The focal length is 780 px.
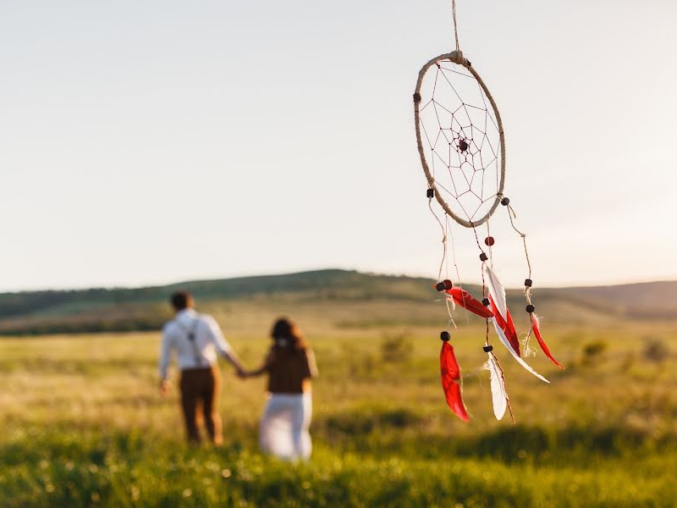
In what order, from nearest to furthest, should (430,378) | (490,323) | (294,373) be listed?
(490,323) < (294,373) < (430,378)

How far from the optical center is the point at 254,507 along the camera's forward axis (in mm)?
8052

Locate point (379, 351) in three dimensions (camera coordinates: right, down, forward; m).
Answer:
(2.16, 5.14, 41.07)

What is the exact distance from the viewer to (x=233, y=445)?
10.9m

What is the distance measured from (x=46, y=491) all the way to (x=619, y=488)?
6.57 meters

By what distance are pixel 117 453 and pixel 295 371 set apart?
356 centimetres

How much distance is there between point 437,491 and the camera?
8.54 meters

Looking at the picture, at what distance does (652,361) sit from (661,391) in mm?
19831

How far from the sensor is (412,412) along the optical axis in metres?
18.6

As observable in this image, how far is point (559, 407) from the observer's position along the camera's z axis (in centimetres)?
1858

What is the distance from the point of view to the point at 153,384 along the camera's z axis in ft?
92.6

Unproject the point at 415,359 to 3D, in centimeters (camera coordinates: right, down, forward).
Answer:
(405, 558, 4136)

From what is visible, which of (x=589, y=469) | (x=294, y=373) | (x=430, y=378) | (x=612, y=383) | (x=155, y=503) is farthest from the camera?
(x=430, y=378)

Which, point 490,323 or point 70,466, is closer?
point 490,323

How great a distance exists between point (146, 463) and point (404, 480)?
314 centimetres

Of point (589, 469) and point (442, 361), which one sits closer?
point (442, 361)

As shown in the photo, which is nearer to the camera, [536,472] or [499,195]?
[499,195]

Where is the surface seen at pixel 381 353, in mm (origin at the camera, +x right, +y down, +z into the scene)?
(2146, 4998, 39257)

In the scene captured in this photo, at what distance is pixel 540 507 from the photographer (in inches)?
327

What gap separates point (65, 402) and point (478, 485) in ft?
53.1

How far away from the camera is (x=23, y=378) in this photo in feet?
101

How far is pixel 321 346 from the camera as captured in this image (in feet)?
172

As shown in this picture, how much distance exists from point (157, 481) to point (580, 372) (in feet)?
84.6
